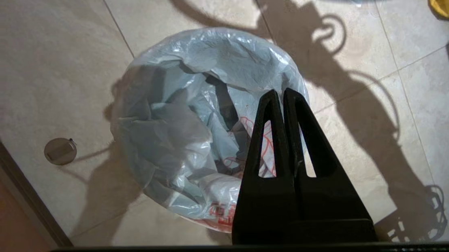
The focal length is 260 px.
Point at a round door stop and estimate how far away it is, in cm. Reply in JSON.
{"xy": [60, 148], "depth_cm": 55.8}
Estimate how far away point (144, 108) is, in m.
0.35
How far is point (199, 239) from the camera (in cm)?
64.3
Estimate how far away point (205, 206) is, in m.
0.37
